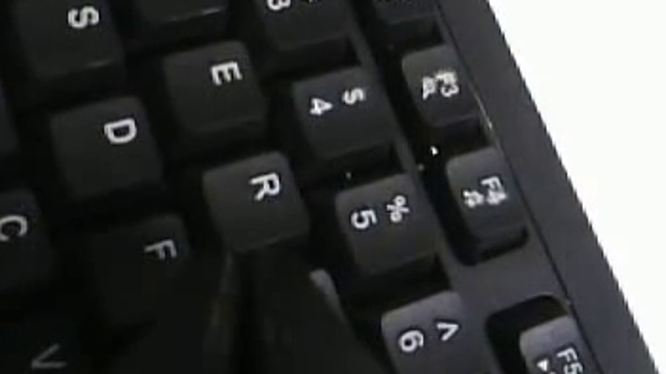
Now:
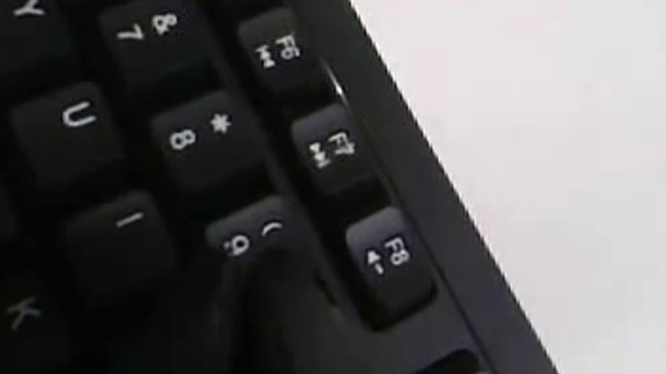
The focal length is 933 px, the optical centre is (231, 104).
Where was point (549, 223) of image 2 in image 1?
out of view
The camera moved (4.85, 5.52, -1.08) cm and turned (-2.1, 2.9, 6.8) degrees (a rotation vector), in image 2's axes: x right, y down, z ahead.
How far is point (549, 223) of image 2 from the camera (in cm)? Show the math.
Match in image 1: out of view, so can't triangulate
Depth ~ 19.2 cm
